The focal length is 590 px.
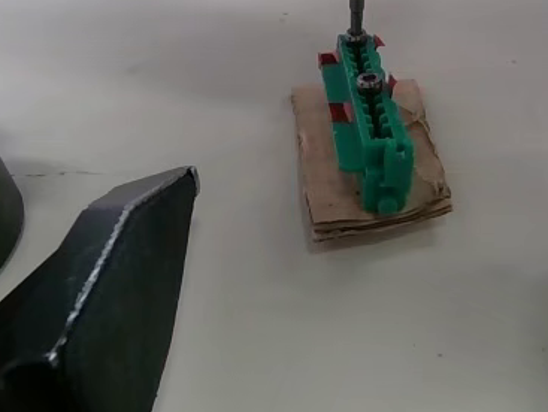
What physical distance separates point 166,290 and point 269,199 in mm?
37

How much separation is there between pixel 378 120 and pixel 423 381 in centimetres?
4.5

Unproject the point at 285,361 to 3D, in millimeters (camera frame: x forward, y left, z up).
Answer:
(98, -2, -25)

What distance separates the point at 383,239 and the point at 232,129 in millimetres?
47

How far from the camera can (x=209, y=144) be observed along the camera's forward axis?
13.5 centimetres

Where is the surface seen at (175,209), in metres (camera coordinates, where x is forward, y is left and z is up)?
(0.092, 0.015, 0.000)

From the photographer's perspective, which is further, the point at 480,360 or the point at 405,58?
the point at 405,58

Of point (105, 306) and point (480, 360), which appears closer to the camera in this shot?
point (105, 306)

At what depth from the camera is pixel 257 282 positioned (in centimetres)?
10.8

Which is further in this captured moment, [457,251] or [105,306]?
[457,251]

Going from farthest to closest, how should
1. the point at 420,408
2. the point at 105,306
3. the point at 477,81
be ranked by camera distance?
the point at 477,81 → the point at 420,408 → the point at 105,306

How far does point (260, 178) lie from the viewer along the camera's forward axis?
0.13 meters

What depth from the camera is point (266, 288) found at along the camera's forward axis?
0.11 m

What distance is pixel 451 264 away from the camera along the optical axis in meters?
0.10

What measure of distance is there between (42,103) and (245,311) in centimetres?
8.3

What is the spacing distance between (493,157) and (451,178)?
1.1 cm

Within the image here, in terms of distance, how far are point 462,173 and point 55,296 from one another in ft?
0.27

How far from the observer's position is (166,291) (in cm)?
9.0

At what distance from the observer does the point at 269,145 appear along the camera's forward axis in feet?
0.44

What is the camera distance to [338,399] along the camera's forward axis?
93 mm

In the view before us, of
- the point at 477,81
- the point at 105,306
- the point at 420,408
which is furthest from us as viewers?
the point at 477,81

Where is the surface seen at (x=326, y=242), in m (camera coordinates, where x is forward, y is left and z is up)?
(0.112, -0.010, -0.007)

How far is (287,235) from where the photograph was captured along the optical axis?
11.5cm
